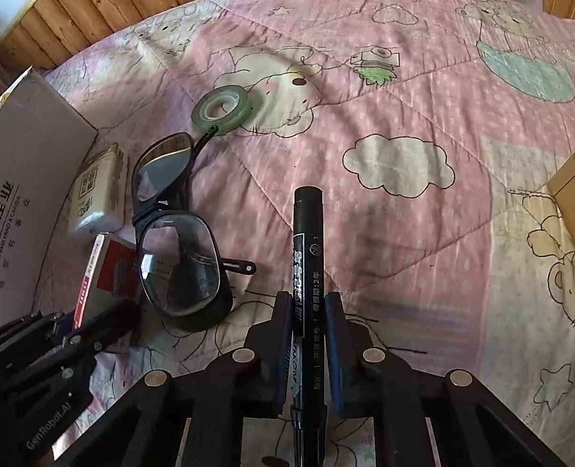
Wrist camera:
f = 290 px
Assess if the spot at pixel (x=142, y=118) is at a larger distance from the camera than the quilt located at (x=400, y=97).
yes

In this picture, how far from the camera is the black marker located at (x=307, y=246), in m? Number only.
0.124

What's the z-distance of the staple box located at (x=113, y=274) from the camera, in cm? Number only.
14.9

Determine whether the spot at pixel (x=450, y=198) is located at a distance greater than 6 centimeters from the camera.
yes

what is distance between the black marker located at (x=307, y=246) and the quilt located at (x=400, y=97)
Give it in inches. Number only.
5.2

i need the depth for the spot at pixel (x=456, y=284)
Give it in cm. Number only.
12.6

